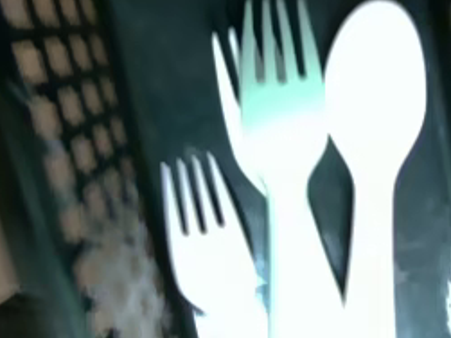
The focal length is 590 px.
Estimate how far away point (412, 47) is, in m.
0.19
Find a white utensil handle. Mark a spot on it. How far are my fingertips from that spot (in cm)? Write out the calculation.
Where the fingertips would meet: at (252, 326), depth ≈ 9.5 cm
White utensil handle: at (371, 310), depth ≈ 19.8 cm
Ahead = object depth − fingertip depth = 19.8 − 9.5 = 10.3 cm
Right of the fingertips ≈ 3.9 cm
Down from the fingertips ≈ 3.1 cm
Distance = √(ahead² + right² + down²) = √(10.3² + 3.9² + 3.1²) = 11.4 cm
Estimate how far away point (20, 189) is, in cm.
11.7
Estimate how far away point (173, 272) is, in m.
0.20
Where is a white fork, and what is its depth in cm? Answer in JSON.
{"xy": [282, 94], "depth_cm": 18.9}
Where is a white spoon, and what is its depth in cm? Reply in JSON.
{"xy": [374, 67], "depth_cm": 18.6}
